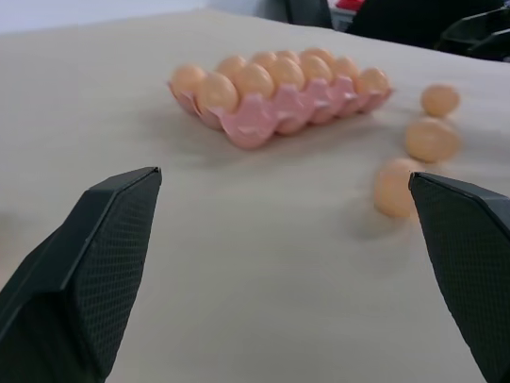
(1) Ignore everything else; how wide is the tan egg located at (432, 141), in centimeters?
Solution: about 4.7 centimeters
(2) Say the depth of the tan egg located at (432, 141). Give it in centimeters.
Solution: about 30.7 centimeters
